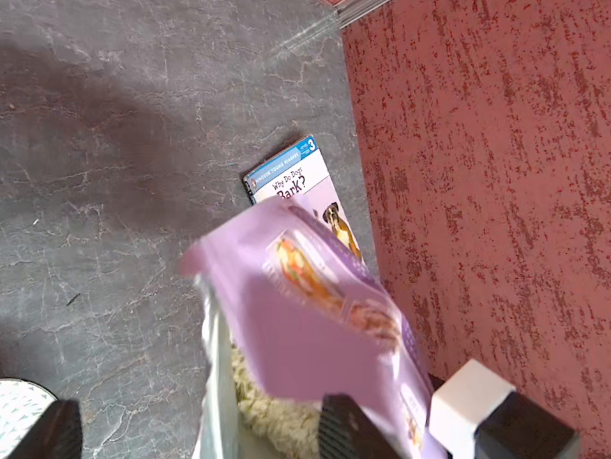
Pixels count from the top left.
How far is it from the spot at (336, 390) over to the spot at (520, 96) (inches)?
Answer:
26.8 inches
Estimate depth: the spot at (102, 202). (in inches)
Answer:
14.9 inches
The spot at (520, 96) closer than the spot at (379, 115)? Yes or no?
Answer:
yes
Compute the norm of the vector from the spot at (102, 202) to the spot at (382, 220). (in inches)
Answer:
22.1 inches
